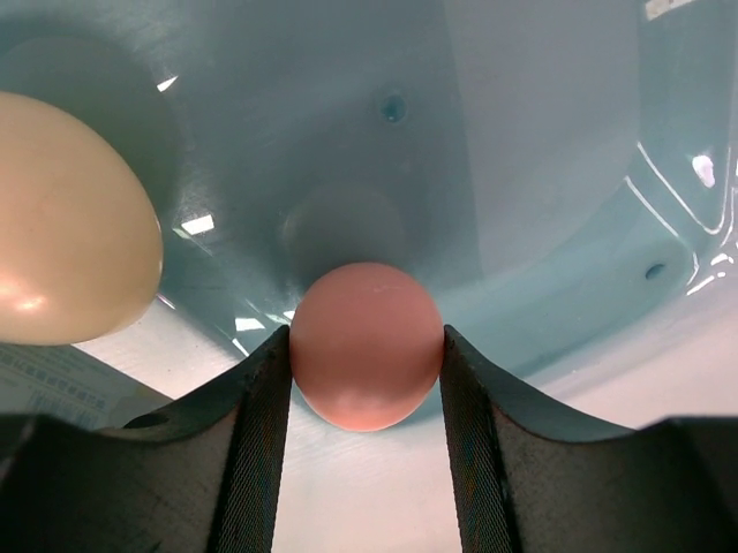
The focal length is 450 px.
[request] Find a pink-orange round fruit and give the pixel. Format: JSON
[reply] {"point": [367, 302]}
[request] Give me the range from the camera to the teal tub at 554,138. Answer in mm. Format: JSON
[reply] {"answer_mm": 134}
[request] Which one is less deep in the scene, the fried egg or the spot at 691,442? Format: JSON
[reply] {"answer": null}
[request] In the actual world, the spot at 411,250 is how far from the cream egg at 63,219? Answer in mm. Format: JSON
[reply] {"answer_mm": 97}
